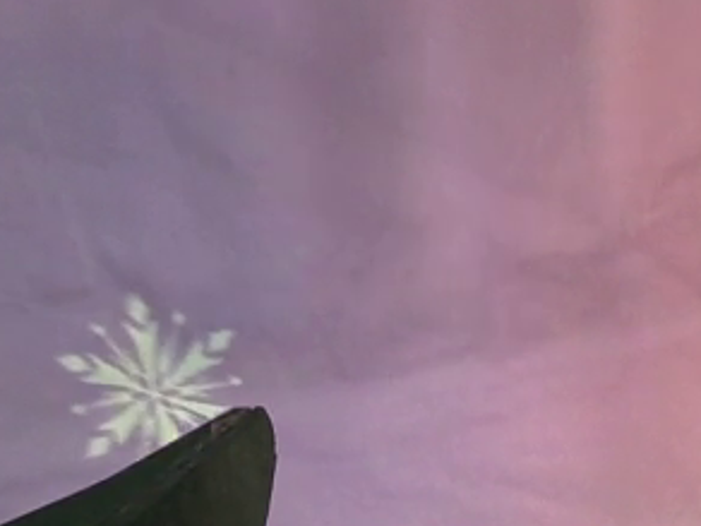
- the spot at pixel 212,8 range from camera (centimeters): 21
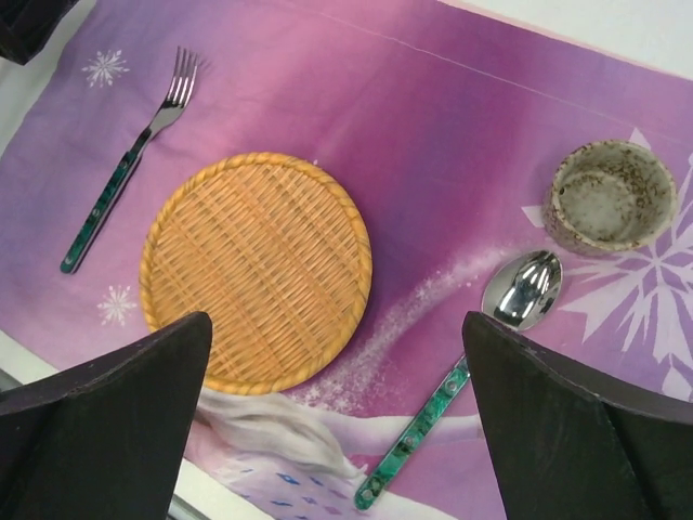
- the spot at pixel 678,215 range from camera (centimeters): 29
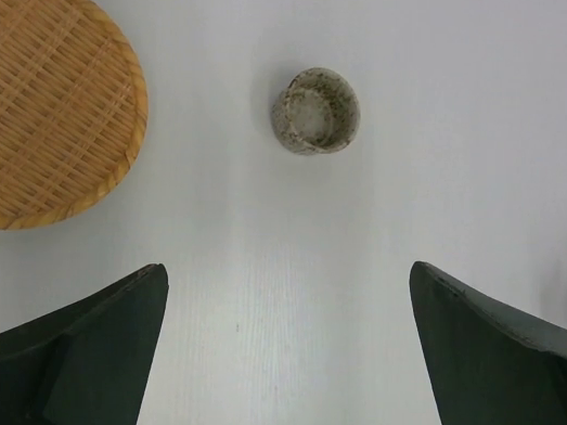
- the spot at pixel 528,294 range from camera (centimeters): 50
